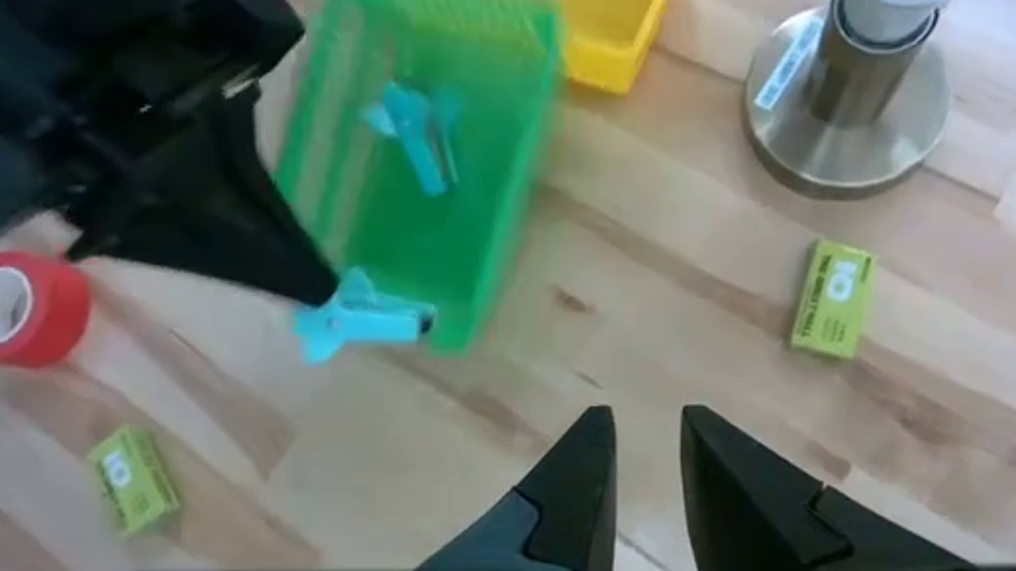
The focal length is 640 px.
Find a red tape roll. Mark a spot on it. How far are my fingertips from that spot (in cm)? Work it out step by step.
Where the fingertips would meet: at (662, 443), depth ≈ 10.9 cm
Red tape roll: at (30, 287), depth ≈ 34.1 cm
Forward = object depth - fingertip depth = 34.1 - 10.9 = 23.2 cm
Right of the fingertips ≈ -31.8 cm
Down from the fingertips ≈ -4.4 cm
Distance = √(forward² + right² + down²) = √(23.2² + (-31.8)² + (-4.4)²) = 39.6 cm
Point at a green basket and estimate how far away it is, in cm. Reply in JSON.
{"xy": [422, 34], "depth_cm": 34.6}
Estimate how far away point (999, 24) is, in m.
0.32
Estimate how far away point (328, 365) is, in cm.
33.8
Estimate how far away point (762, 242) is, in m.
0.32
